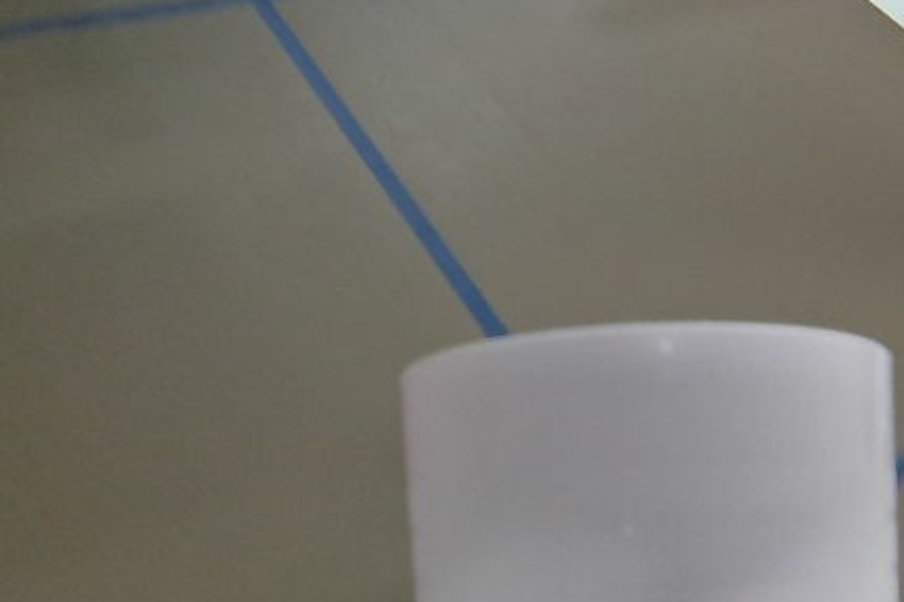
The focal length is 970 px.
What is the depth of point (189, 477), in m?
0.338
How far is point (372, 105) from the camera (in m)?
0.490
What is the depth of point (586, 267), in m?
0.449
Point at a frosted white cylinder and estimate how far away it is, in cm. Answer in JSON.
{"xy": [651, 504], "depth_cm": 11.0}
